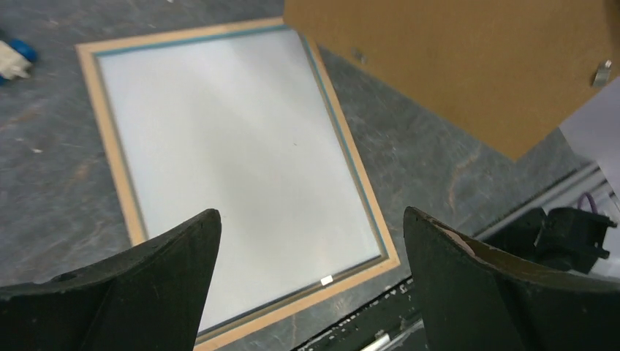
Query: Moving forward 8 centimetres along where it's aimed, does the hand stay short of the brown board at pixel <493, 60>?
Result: yep
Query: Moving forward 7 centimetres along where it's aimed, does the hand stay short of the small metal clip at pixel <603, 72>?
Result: yep
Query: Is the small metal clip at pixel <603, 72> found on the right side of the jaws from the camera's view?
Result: yep
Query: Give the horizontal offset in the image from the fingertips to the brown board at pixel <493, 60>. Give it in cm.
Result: 16.4 centimetres right
